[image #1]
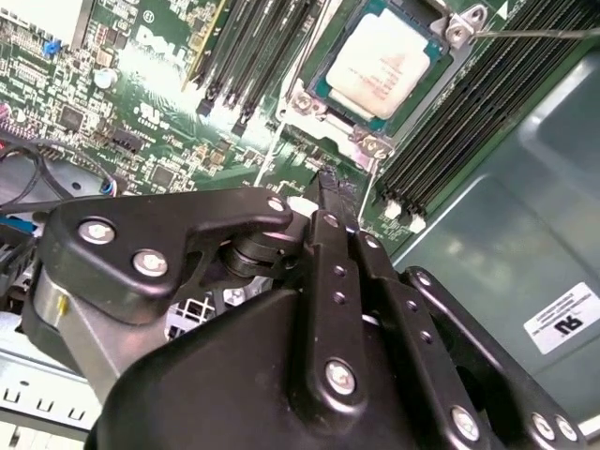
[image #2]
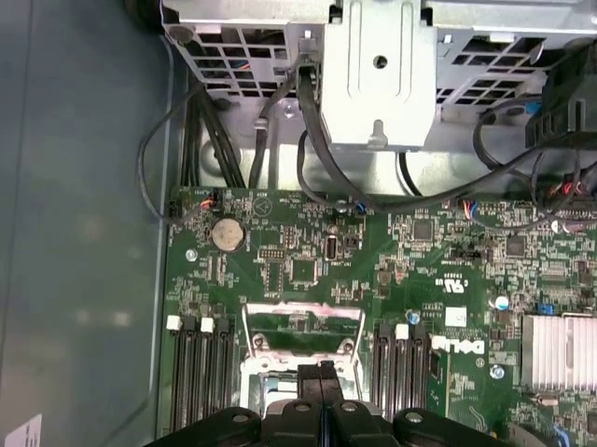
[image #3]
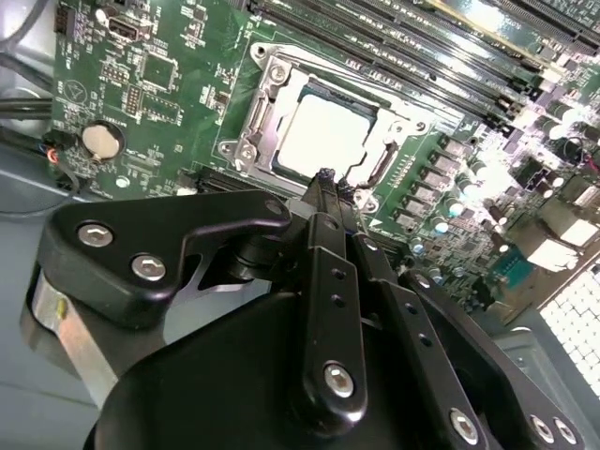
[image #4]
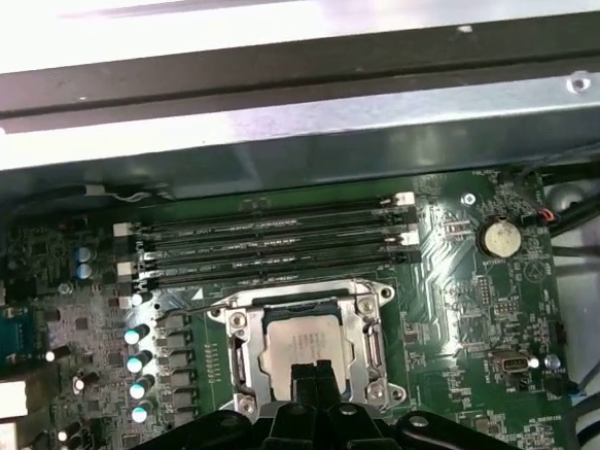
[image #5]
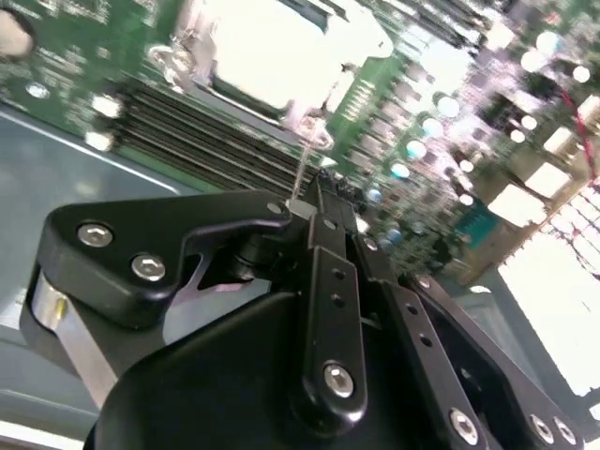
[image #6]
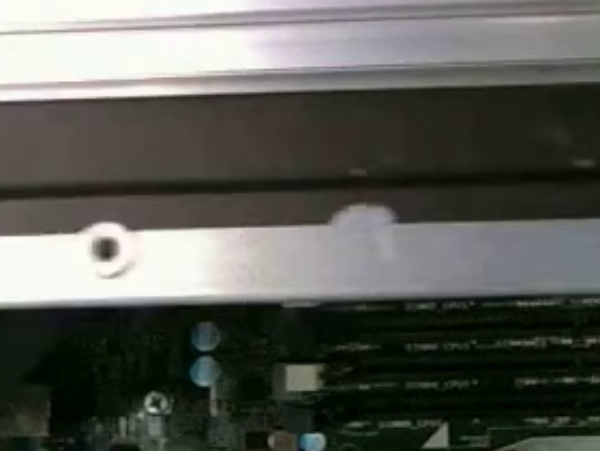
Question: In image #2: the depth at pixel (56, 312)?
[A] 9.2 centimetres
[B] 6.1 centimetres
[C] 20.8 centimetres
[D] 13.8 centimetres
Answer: [D]

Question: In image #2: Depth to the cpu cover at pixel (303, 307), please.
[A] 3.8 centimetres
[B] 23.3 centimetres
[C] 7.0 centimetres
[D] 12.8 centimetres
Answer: [B]

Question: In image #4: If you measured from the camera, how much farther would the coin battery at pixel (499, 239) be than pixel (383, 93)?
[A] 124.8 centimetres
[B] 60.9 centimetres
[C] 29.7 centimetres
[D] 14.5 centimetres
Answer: [D]

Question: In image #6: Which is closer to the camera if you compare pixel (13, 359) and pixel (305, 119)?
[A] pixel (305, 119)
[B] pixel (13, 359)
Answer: [A]

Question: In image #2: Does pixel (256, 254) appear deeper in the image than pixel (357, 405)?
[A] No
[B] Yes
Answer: [B]

